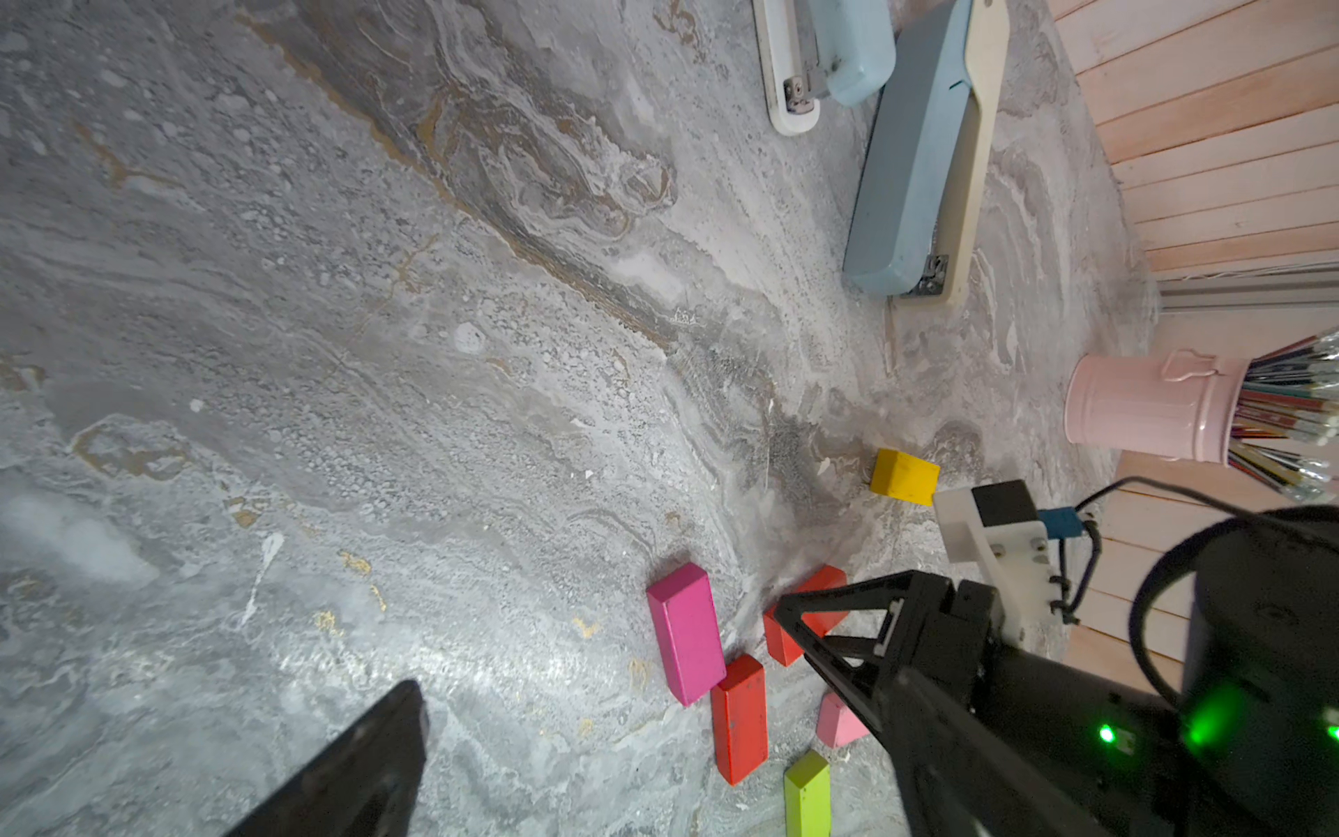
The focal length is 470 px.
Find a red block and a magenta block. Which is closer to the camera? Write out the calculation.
Red block: pixel (741, 692), depth ≈ 25.1 cm
Magenta block: pixel (681, 594), depth ≈ 22.0 cm
Depths: 22.0 < 25.1
Closer: magenta block
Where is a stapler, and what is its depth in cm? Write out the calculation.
Pixel: (923, 178)
Endpoints: (870, 137), (987, 160)
Apparent size = sqrt((987 - 870)^2 + (160 - 137)^2) = 119 px
Actual size ≈ 6.4 cm
Depth = focal length * actual size / apparent size = 470 * 6.4 / 119 = 25.3 cm
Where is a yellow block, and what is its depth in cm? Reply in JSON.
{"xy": [904, 475], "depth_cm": 30.5}
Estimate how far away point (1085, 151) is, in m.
0.419
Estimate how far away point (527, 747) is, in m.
0.202
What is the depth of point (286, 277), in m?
0.138
